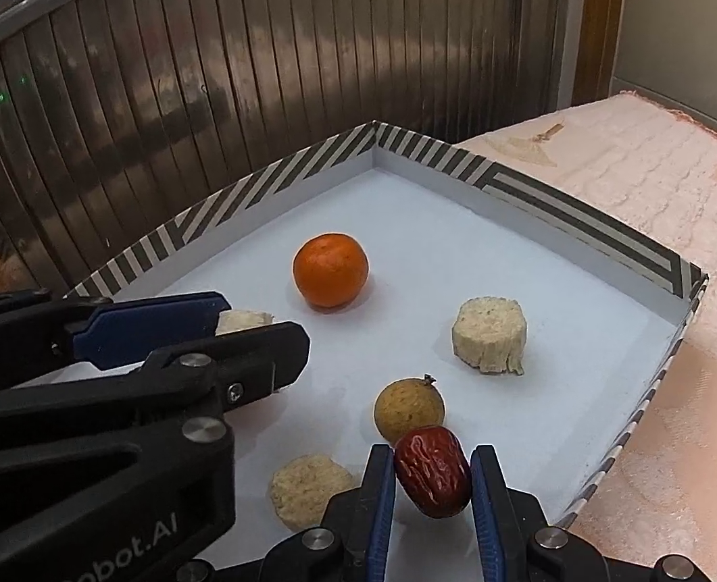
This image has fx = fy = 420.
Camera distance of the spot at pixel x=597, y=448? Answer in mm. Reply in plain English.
The depth is 124 mm.
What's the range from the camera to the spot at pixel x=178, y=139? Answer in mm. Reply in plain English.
About 312 mm.
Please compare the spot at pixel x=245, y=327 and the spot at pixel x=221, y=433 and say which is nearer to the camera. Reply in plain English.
The spot at pixel x=221, y=433, it seems.
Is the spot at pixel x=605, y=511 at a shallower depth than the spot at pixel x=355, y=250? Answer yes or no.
yes
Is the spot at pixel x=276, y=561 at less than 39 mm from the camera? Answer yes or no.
no
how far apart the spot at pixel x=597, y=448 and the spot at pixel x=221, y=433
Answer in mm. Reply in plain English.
Around 130 mm, point to point.
